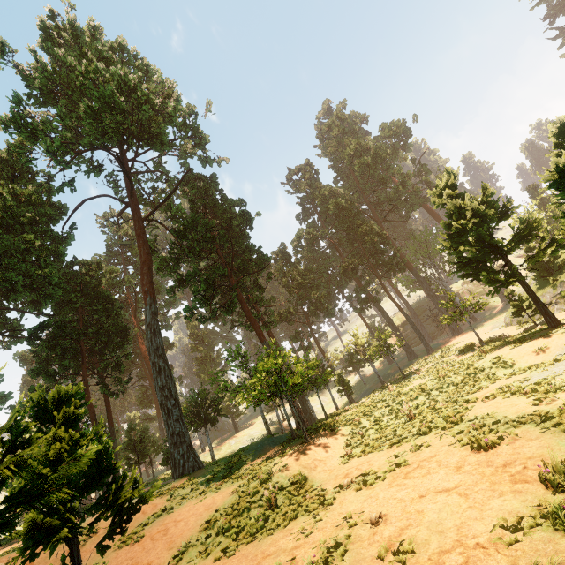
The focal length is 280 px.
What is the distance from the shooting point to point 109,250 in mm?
45062

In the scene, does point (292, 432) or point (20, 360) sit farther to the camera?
point (20, 360)

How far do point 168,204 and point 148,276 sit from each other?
29.1 feet

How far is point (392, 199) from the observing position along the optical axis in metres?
43.9

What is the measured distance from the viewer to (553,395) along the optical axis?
892 cm

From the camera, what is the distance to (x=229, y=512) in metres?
11.0

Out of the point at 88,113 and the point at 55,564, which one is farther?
the point at 88,113

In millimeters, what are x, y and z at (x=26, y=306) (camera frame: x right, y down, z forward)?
(-26858, 2551, 29688)

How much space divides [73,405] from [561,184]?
14752 millimetres

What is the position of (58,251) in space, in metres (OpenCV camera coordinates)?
(-20.61, -2.89, 26.02)

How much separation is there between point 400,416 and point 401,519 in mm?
9238

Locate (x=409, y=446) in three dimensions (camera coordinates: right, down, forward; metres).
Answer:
(4.69, 6.07, 10.47)

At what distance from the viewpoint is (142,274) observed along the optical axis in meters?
25.6

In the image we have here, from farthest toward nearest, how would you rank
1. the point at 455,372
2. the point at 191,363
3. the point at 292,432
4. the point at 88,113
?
the point at 191,363, the point at 88,113, the point at 292,432, the point at 455,372

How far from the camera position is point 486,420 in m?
9.38

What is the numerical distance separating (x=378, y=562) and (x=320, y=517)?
3.15m

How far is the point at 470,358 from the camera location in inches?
715

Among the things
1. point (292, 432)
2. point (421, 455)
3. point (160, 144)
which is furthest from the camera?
point (160, 144)

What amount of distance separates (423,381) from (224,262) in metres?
19.6

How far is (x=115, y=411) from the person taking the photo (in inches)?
2389

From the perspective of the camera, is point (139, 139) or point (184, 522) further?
point (139, 139)

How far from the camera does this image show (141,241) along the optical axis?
27.4 meters

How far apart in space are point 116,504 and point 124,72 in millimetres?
29867
